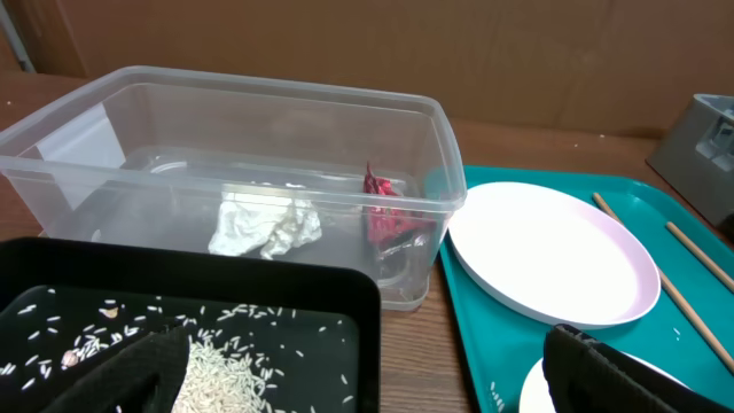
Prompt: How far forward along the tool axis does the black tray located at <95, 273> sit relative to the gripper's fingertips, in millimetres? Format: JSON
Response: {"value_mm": 148}

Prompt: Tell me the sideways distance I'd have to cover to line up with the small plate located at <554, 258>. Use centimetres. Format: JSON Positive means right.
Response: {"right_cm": 17.6}

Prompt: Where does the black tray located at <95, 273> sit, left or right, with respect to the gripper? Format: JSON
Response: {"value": "left"}

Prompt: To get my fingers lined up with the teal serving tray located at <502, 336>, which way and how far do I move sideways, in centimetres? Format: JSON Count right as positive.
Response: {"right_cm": 10.3}

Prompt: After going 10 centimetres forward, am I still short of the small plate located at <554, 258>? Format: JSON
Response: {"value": true}

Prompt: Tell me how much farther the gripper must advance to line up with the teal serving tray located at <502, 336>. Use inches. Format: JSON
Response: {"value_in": 5.5}

